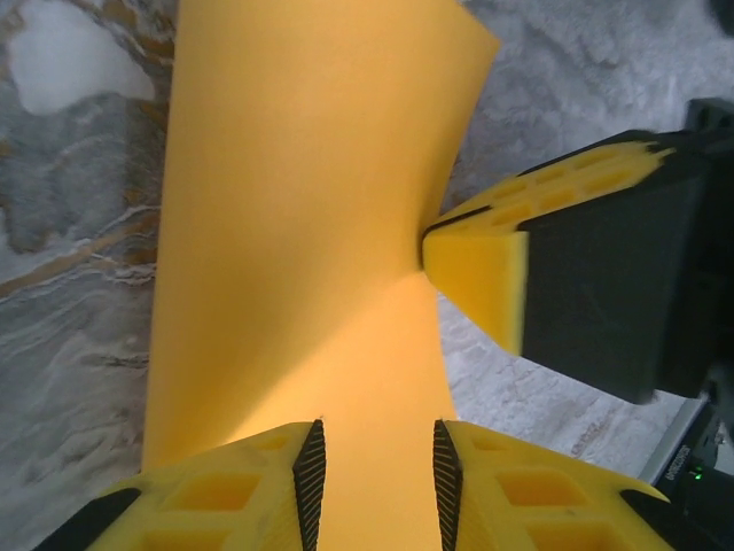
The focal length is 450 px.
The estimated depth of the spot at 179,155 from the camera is 8 cm.
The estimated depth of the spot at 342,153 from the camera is 11 cm.
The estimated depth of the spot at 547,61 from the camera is 18 cm.
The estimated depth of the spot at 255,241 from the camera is 9 cm.
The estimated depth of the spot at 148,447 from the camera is 9 cm.
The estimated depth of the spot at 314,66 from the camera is 10 cm.
